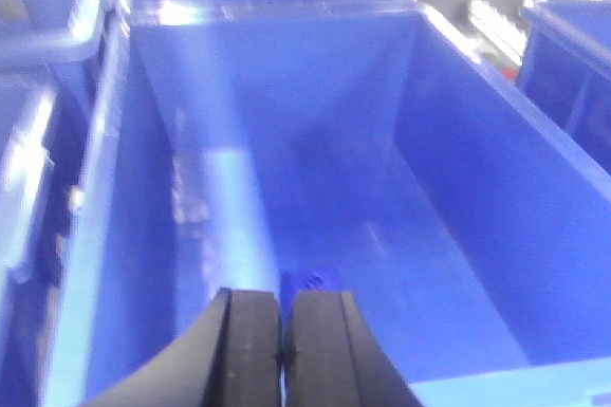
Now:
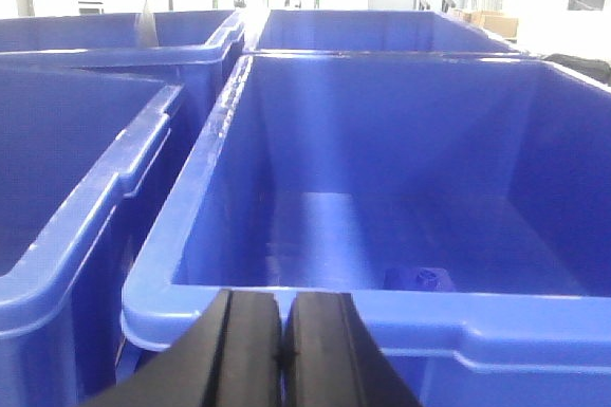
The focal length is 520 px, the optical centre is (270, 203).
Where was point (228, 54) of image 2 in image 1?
[103, 29]
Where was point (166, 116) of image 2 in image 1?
[46, 153]
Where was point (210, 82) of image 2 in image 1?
[87, 73]
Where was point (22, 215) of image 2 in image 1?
out of view
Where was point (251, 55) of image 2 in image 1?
[128, 23]
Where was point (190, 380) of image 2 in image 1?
on the gripper
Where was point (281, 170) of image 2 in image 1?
[178, 134]
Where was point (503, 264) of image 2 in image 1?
[388, 218]
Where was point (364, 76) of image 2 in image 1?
[250, 36]
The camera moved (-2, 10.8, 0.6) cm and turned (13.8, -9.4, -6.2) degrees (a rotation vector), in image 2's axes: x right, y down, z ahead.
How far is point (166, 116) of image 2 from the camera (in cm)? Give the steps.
Match in image 1: (46, 153)
Lens distortion: small
Corrected for the turn = (46, 153) rotated by (-13.8, 9.4, 6.2) degrees = (141, 260)
Shift in y = 260 − 116 = 144 px
Pixels from centre = 260 − 203 = 57 px
Depth = (focal length × move down − pixels from centre × move ahead) ÷ shift = (520 × 10.8 − 57 × 0.6) ÷ 144 = (5616 − 34.2) ÷ 144 = 5581.8 ÷ 144 = 38.8 cm
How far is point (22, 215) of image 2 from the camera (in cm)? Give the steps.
Match in image 1: out of view, so can't triangulate
Depth by eye ≈ 53.8 cm
